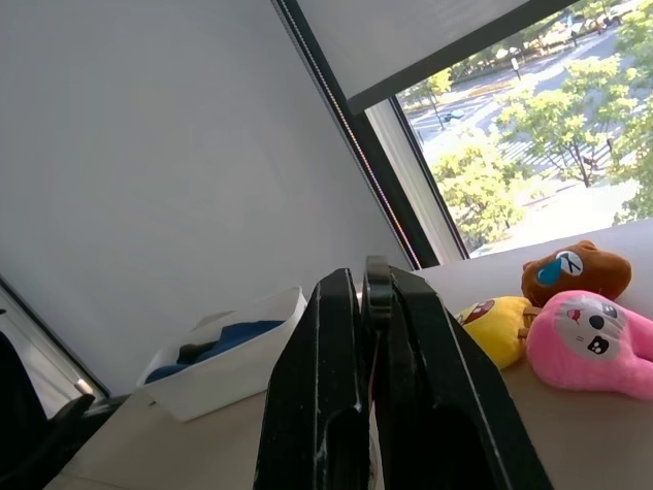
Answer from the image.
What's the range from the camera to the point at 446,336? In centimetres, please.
6.8 centimetres

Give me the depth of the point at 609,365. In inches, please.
9.8 inches

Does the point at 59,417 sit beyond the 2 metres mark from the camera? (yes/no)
no

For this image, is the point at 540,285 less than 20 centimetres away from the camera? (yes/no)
no

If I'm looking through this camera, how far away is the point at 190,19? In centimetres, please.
82.1 centimetres

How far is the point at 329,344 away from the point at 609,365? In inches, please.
10.2 inches

